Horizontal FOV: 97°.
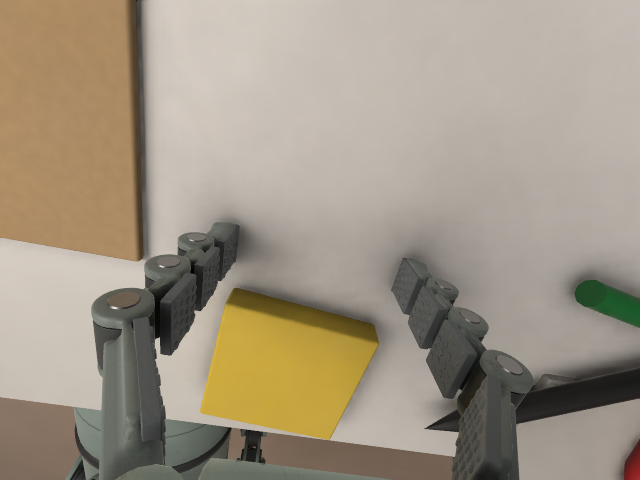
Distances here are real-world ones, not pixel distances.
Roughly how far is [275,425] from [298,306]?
87mm

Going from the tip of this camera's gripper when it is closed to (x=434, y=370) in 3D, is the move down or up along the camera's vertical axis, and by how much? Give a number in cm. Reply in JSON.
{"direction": "down", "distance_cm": 3.6}

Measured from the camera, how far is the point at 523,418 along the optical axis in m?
0.183

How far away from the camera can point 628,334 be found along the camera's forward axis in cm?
18.1

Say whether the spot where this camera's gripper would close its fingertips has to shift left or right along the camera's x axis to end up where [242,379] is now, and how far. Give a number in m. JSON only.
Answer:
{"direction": "left", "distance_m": 0.047}

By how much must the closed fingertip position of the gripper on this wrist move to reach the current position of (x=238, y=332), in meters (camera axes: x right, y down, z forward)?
(-0.045, 0.037, 0.008)

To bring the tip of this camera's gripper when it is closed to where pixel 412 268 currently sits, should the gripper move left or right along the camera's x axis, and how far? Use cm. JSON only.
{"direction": "right", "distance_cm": 4.9}

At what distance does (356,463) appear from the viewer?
142.5cm

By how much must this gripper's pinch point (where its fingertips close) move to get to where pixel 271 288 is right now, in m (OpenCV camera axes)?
(-0.028, 0.014, 0.018)

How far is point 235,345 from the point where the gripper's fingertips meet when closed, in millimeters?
67

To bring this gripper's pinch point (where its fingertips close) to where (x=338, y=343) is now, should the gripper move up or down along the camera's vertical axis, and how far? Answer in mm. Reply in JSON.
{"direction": "down", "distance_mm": 44}

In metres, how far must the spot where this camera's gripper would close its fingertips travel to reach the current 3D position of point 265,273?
0.034

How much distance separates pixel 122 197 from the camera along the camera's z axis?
139mm

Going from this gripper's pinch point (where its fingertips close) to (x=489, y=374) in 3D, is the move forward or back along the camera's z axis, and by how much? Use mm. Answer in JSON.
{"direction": "back", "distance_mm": 63}

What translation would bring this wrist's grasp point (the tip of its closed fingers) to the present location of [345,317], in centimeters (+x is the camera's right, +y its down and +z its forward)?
(1.6, 3.3, 2.3)

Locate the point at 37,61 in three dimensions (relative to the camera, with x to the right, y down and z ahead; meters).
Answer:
(-0.118, -0.074, 0.117)

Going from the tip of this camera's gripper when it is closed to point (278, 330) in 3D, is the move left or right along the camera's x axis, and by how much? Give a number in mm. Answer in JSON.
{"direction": "left", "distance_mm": 23}

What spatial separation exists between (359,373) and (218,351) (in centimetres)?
8.4

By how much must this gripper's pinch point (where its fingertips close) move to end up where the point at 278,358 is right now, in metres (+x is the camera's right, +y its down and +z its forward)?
(-0.024, 0.054, 0.015)

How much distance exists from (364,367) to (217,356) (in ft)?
0.284
